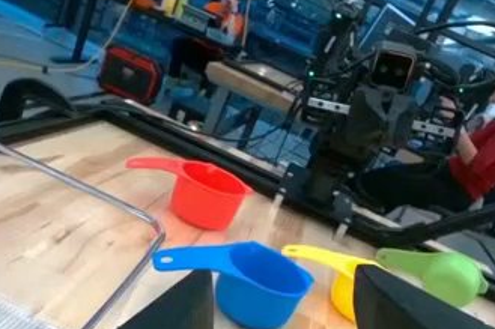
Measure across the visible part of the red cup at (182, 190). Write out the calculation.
Real span ≈ 6.7 cm
Edges: (172, 210), (197, 161)
Span in pixels = √((197 − 172)² + (210 − 161)²) = 55 px
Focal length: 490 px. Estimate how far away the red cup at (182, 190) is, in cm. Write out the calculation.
Depth = focal length × real span / span in pixels = 490 × 6.7 / 55 = 59.7 cm
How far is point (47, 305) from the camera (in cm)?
35.0
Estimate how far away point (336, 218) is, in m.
0.74
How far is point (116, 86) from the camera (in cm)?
364.6
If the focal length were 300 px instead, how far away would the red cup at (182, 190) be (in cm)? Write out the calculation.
Depth = focal length × real span / span in pixels = 300 × 6.7 / 55 = 36.5 cm
